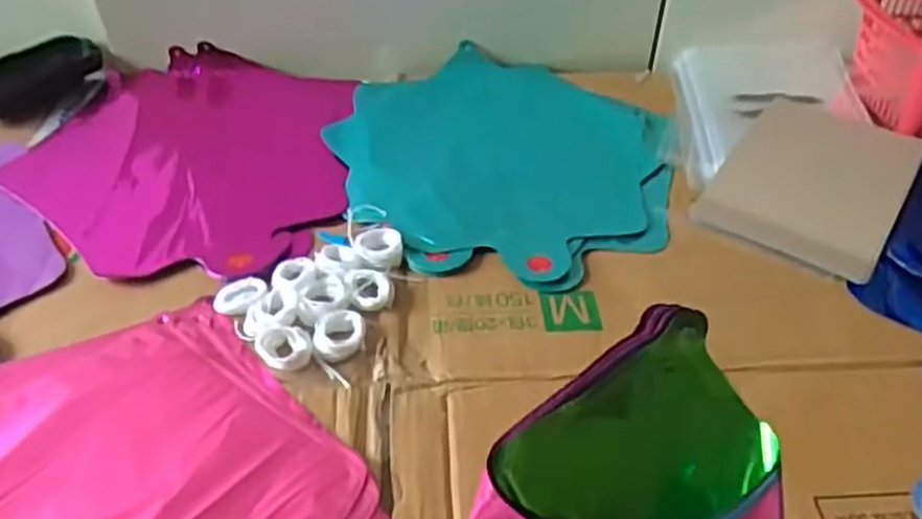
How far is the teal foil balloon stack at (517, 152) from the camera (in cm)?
56.5
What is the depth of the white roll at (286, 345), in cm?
42.6
